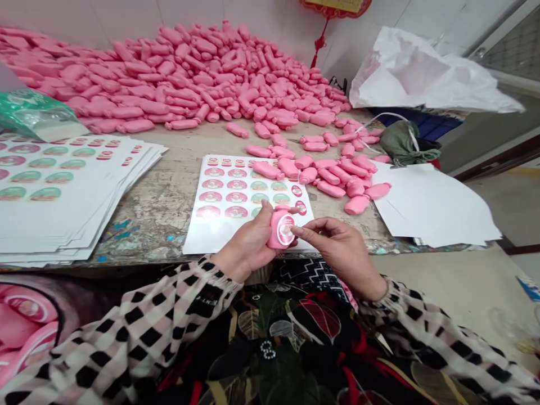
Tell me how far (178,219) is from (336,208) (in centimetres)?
34.6

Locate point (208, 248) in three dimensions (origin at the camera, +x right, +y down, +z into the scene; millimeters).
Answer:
(-106, 106, 310)

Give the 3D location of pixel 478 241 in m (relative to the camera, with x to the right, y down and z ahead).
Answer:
(0.487, 0.120, 0.404)

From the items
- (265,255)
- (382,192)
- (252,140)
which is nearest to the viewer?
(265,255)

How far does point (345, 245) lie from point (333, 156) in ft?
1.472

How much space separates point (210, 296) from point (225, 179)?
0.307m

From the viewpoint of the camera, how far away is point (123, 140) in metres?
0.427

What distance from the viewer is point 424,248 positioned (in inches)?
15.29

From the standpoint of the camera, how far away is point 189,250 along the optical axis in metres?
0.300

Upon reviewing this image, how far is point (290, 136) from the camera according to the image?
0.611 metres

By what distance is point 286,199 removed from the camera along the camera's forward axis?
403mm

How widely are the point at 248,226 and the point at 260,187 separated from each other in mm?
196

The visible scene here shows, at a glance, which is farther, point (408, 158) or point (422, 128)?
point (422, 128)

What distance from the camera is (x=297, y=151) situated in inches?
21.92

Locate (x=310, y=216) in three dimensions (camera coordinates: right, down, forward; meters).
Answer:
(0.087, 0.041, 0.384)

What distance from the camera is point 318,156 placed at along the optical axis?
22.06 inches

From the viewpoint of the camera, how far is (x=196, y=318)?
185 mm

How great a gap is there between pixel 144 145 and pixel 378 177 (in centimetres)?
63.8

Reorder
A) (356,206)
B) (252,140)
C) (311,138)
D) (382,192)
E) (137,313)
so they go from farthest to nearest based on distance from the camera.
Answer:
(311,138) → (252,140) → (382,192) → (356,206) → (137,313)

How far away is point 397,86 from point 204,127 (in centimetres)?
90.4

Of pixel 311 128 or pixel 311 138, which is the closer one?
pixel 311 138

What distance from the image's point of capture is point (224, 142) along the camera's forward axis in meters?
0.524

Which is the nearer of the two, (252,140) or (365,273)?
(365,273)
